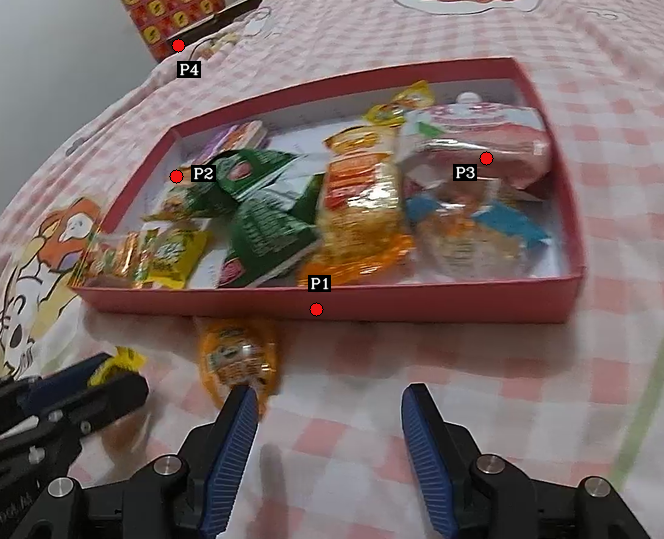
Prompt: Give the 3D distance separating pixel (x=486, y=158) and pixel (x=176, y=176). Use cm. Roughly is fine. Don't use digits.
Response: twenty centimetres

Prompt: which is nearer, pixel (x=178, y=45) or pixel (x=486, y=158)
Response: pixel (x=486, y=158)

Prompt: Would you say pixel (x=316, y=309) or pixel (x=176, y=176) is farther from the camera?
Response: pixel (x=176, y=176)

